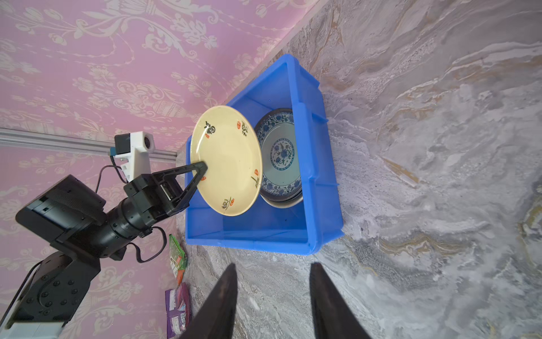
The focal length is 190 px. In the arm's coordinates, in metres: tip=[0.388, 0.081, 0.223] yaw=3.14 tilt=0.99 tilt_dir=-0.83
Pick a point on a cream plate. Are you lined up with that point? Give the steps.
Cream plate: at (224, 145)
Where the gripper would land if it went straight down: (391, 232)
Gap right in the image ≈ -0.182 m
Gap up in the image ≈ 0.120 m
Image right, in the arm's axes = (cos(yaw), sin(yaw)) = (cos(3.14), sin(3.14)) = (-1.000, 0.002)
Image up, in the arm's axes = (-sin(yaw), cos(yaw)) = (-0.002, -1.000)
Move = gap right × image right + gap up × image up = -0.182 × (-1.000, 0.002) + 0.120 × (-0.002, -1.000) = (0.182, -0.120) m
New position = tip + move = (0.388, 0.081) + (0.182, -0.120) = (0.570, -0.039) m
Length of the move = √(0.182² + (-0.120)²) = 0.218 m
Lined up (within 0.02 m)? 0.218 ≥ 0.02, so no
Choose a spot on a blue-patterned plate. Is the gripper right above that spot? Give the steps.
Blue-patterned plate: at (275, 132)
Where the gripper would land if it went straight down: (391, 232)
Gap right in the image ≈ -0.160 m
Gap up in the image ≈ 0.157 m
Image right, in the arm's axes = (cos(yaw), sin(yaw)) = (cos(3.14), sin(3.14)) = (-1.000, 0.002)
Image up, in the arm's axes = (-sin(yaw), cos(yaw)) = (-0.002, -1.000)
Move = gap right × image right + gap up × image up = -0.160 × (-1.000, 0.002) + 0.157 × (-0.002, -1.000) = (0.160, -0.157) m
New position = tip + move = (0.388, 0.081) + (0.160, -0.157) = (0.548, -0.076) m
Length of the move = √(0.160² + (-0.157)²) = 0.224 m
Lined up (within 0.02 m)? 0.224 ≥ 0.02, so no
